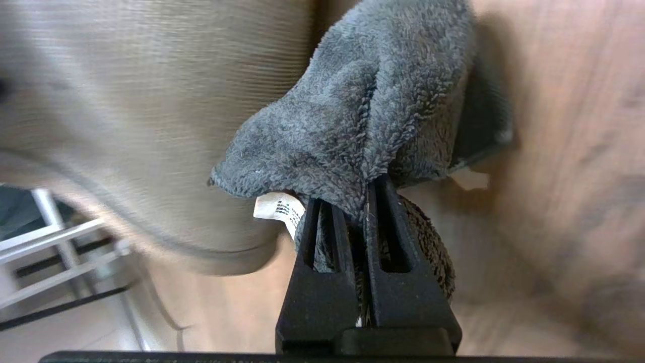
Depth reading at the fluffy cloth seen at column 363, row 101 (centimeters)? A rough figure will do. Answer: 11
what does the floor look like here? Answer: it's a light brown, wood-look floor.
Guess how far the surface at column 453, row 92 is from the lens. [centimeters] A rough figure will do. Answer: 12
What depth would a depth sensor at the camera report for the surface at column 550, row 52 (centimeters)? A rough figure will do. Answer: 13
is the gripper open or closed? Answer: it's closed, or nearly so, with its jaws pinched together.
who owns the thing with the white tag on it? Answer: i can't tell who owns it from a photo.
